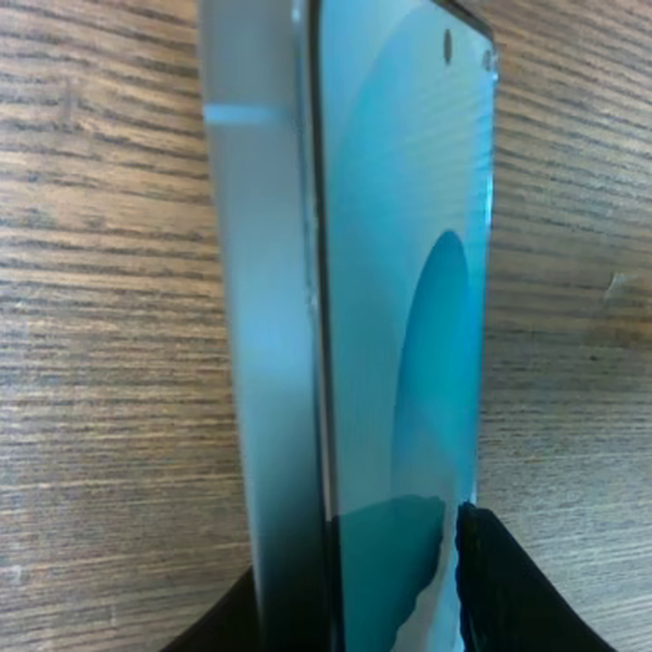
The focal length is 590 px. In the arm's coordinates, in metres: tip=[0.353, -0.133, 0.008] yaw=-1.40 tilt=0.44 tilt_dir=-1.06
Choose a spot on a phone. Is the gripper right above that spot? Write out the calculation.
Phone: at (395, 196)
Going straight down, the gripper lands at: (400, 536)
Offset right in the image ≈ -0.004 m
Offset up in the image ≈ 0.054 m
Image right, in the arm's axes = (cos(yaw), sin(yaw)) = (cos(-1.40), sin(-1.40)) = (0.170, -0.985)
Image up, in the arm's axes = (-sin(yaw), cos(yaw)) = (0.985, 0.170)
Move = offset right × image right + offset up × image up = -0.004 × (0.170, -0.985) + 0.054 × (0.985, 0.170) = (0.053, 0.013) m
New position = tip + move = (0.353, -0.133) + (0.053, 0.013) = (0.406, -0.120) m
Distance to move = √(0.053² + 0.013²) = 0.055 m
Lined up (within 0.02 m)? 0.055 ≥ 0.02, so no
